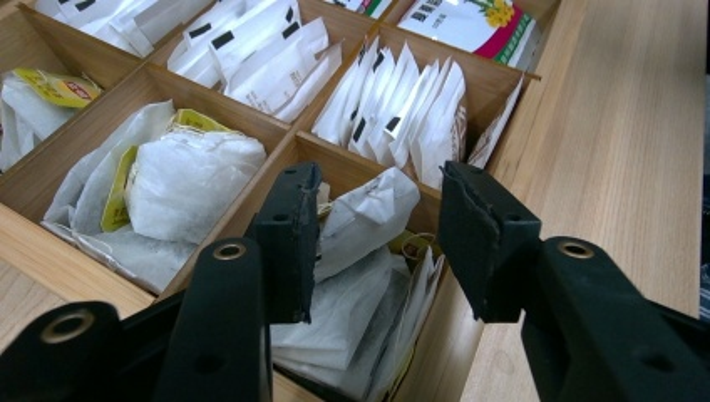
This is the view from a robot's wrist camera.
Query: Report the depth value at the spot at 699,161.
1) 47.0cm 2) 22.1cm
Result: 2) 22.1cm
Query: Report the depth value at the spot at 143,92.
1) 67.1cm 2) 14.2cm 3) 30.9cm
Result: 2) 14.2cm
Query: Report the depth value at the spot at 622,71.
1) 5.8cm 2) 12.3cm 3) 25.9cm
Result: 3) 25.9cm
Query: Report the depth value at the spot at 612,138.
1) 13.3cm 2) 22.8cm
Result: 2) 22.8cm
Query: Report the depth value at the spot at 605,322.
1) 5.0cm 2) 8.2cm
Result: 1) 5.0cm
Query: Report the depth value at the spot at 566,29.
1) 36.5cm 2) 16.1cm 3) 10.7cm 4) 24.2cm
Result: 2) 16.1cm
